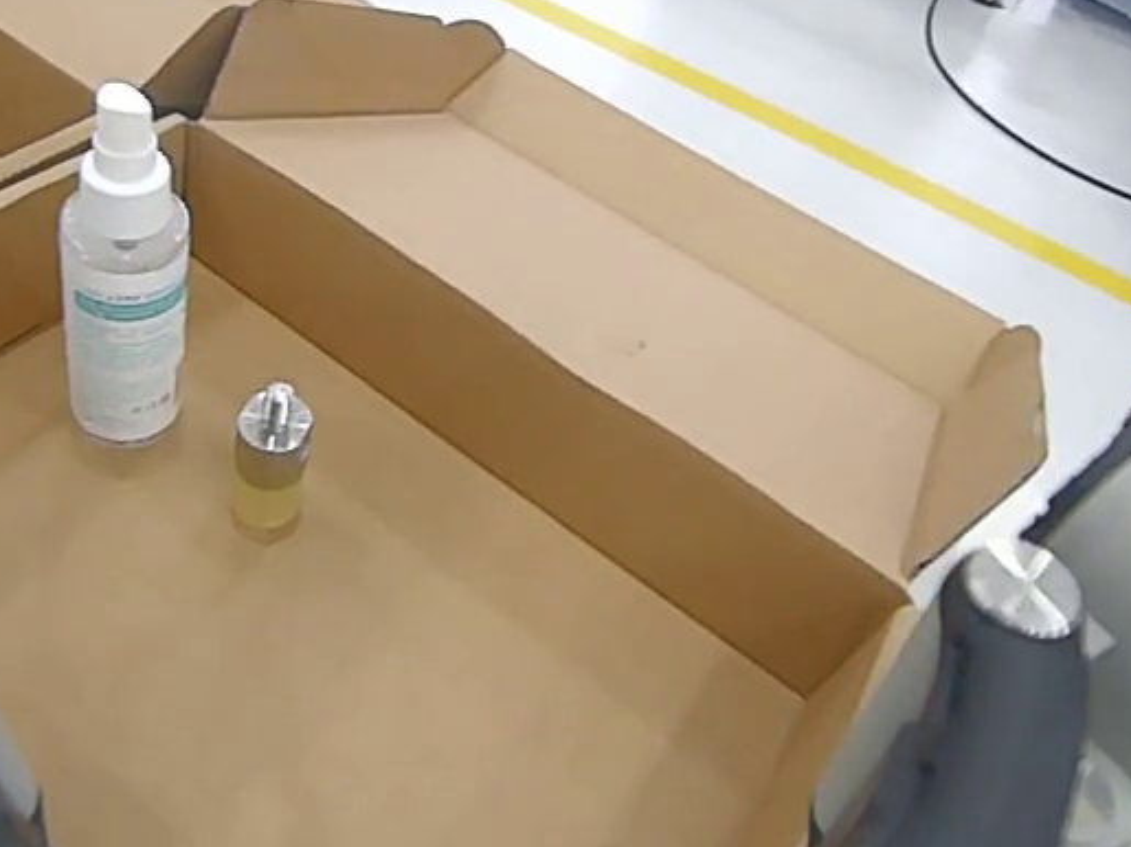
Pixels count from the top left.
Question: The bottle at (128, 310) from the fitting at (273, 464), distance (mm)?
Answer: Around 70 millimetres.

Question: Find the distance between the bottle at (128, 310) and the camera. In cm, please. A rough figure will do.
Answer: Around 35 centimetres.

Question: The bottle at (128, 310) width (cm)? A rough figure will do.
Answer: Around 4 centimetres.

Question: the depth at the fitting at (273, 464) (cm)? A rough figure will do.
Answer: Around 35 centimetres.

